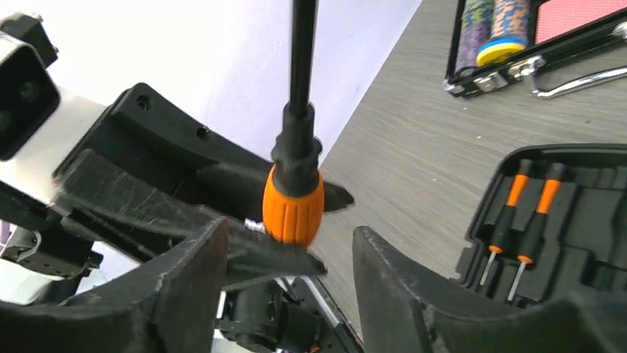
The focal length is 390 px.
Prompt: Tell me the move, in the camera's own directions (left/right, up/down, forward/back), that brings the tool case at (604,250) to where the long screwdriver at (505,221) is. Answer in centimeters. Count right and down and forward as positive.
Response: -4.2, -1.8, 6.6

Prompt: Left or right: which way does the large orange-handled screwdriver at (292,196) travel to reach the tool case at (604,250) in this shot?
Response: right

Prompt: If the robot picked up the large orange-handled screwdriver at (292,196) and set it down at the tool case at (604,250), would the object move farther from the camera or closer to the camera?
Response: farther

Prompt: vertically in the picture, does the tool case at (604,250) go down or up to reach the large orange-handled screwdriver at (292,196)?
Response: up

